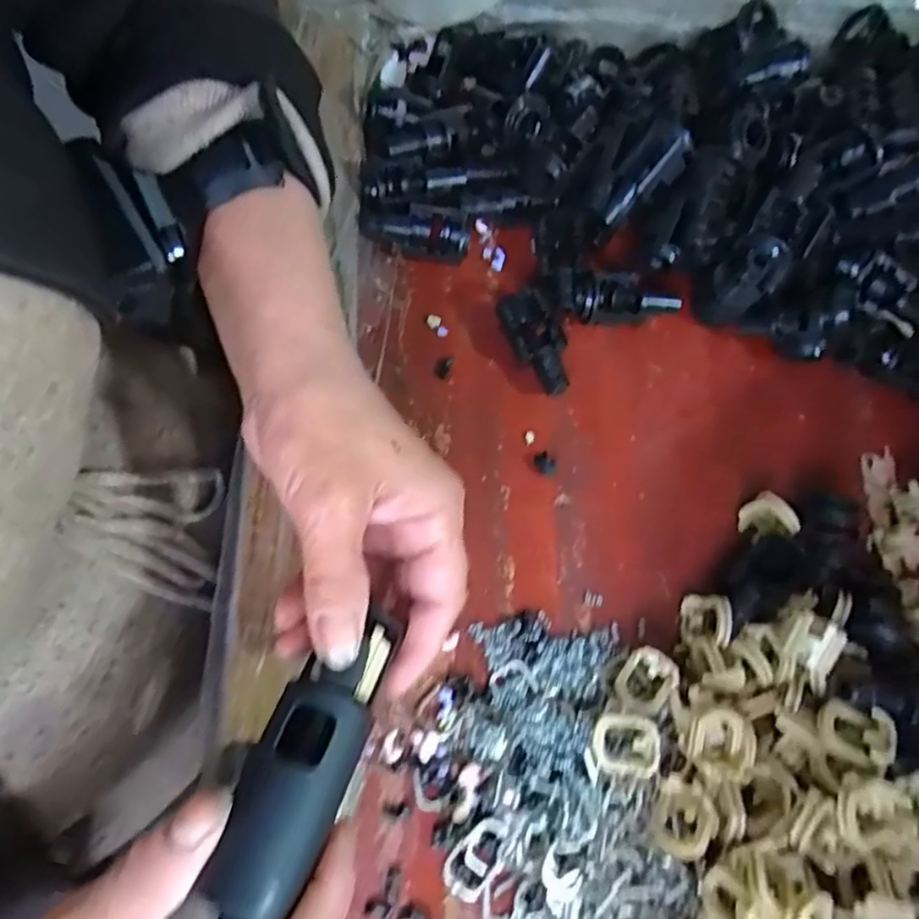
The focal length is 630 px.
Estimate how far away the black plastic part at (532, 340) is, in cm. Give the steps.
Edges: (514, 291), (563, 391)
Physical span ≈ 5.5 cm
Span in the image = √((563 − 514)² + (391 − 291)²) = 111 px
Depth = focal length × physical span ÷ span in the image = 630 × 5.5 ÷ 111 = 31.2 cm
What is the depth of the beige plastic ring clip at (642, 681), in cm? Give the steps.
Edges: (647, 646), (647, 716)
Physical span ≈ 3.0 cm
Span in the image = 716 − 646 = 70 px
Depth = focal length × physical span ÷ span in the image = 630 × 3.0 ÷ 70 = 27.0 cm
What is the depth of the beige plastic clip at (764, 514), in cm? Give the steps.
Edges: (736, 518), (799, 518)
Physical span ≈ 3.0 cm
Span in the image = 799 − 736 = 63 px
Depth = focal length × physical span ÷ span in the image = 630 × 3.0 ÷ 63 = 30.0 cm
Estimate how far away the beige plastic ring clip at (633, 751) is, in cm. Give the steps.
Edges: (590, 746), (661, 746)
Physical span ≈ 2.8 cm
Span in the image = 661 − 590 = 71 px
Depth = focal length × physical span ÷ span in the image = 630 × 2.8 ÷ 71 = 24.8 cm
